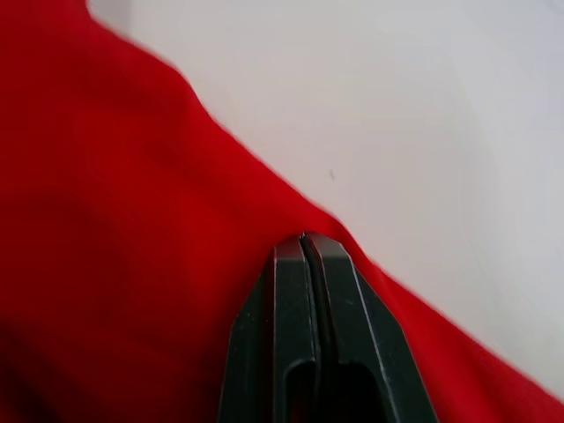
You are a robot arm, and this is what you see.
Check whether the distance from the camera to the spot at <500, 393> exceeds 13 centimeters. Return JSON.
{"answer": false}
Check whether the distance from the camera to the spot at <207, 277> exceeds 4 centimeters. Return JSON.
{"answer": true}
Check whether the distance from the camera to the spot at <271, 218> exceeds 20 centimeters. Return JSON.
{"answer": false}
Check whether the distance from the camera to the spot at <339, 349> exceeds 10 centimeters. Return JSON.
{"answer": false}
Check whether the distance from the camera to the spot at <403, 284> exceeds 6.4 centimeters. Return JSON.
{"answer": true}
Check whether the distance from the camera to the spot at <355, 235> exceeds 5 centimeters. Return JSON.
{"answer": true}
Say the depth of the spot at <226, 250>. Report lengths in cm. Round it. Return JSON.
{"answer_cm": 9}
How much is the distance from the spot at <207, 277> to the spot at <500, 393> (cm)? Round it. Return JSON.
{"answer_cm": 8}
